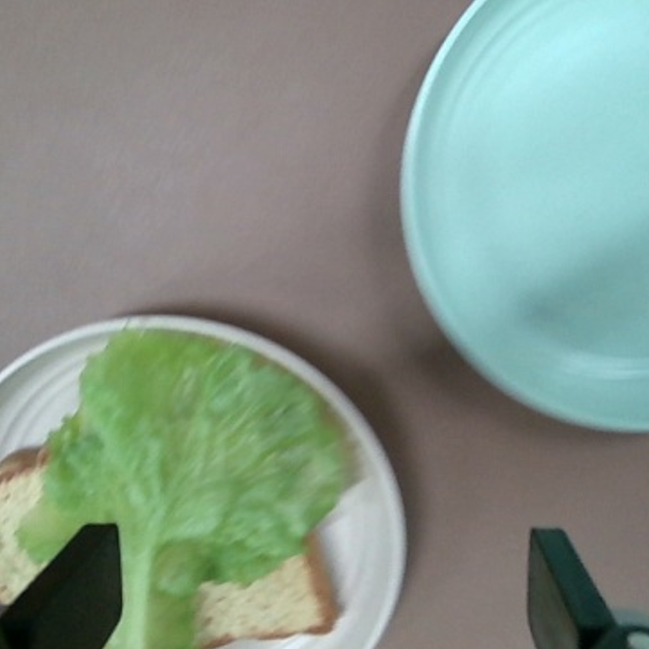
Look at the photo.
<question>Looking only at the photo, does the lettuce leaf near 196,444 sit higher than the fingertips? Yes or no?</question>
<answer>Yes</answer>
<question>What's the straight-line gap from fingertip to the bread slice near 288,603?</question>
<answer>0.159 m</answer>
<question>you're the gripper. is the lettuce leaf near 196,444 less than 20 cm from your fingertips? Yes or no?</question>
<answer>Yes</answer>
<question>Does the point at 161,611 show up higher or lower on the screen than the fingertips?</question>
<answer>Lower</answer>
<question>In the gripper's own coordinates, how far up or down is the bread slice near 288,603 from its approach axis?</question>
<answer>Down by 0.091 m</answer>
